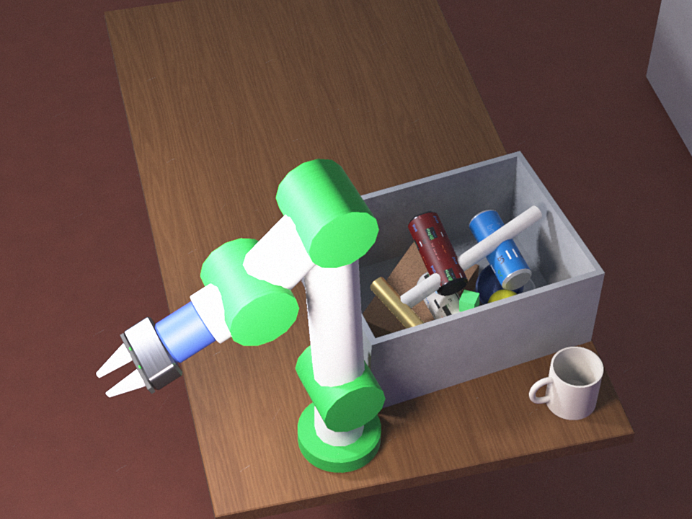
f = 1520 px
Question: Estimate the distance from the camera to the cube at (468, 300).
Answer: Around 2.41 meters.

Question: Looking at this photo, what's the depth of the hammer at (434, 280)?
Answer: Around 2.41 meters.

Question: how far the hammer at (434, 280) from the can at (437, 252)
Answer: Around 0.05 meters.

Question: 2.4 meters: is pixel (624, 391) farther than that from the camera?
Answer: Yes.

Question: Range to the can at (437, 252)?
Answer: Around 2.43 meters.

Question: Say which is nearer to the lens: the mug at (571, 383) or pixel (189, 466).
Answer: The mug at (571, 383).

